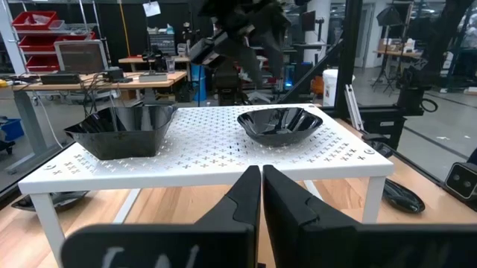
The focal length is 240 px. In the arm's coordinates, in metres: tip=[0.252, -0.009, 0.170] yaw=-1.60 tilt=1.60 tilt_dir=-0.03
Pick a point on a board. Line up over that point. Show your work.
Board: at (223, 161)
Where the gripper would land: below the picture
Offset right in the picture ≈ -0.027 m
Offset up in the picture ≈ 0.105 m
Picture right, in the arm's axes = (cos(yaw), sin(yaw)) = (cos(-1.60), sin(-1.60)) = (-0.029, -1.000)
Picture up, in the arm's axes = (-sin(yaw), cos(yaw)) = (1.000, -0.029)
Move = offset right × picture right + offset up × picture up = -0.027 × (-0.029, -1.000) + 0.105 × (1.000, -0.029) = (0.106, 0.024) m
Target = tip + move = (0.252, -0.009) + (0.106, 0.024) = (0.358, 0.015) m
Distance to move = √(0.106² + 0.024²) = 0.109 m
Lined up already (within 0.02 m)? 0.109 ≥ 0.02, so no
